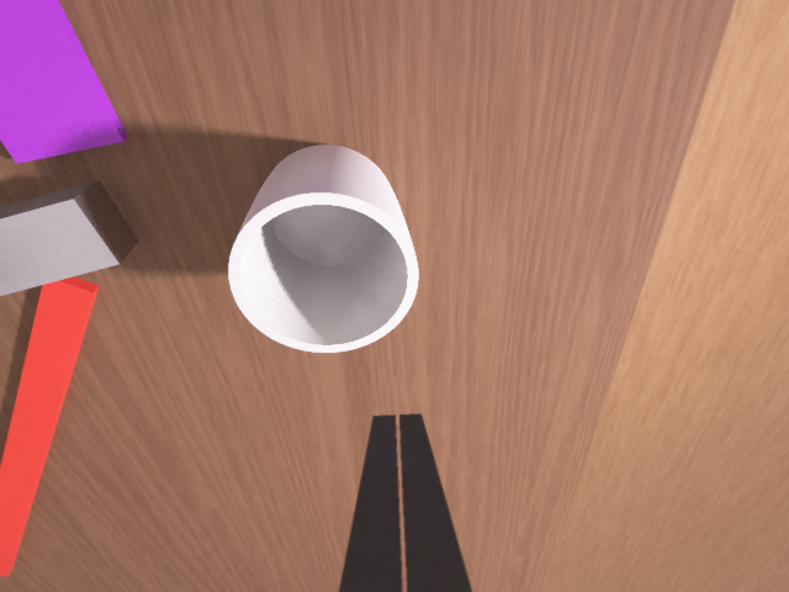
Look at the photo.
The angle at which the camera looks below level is 55 deg.
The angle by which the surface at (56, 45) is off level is 0 deg.
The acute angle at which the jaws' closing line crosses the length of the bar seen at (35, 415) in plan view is 56 deg.
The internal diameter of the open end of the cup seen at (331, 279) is 0.043 meters.
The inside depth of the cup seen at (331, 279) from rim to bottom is 0.044 meters.
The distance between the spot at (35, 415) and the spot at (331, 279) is 0.146 meters.
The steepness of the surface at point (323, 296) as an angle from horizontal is 88 deg.
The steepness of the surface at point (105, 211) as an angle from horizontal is 90 deg.
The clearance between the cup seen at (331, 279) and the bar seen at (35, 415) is 0.066 meters.
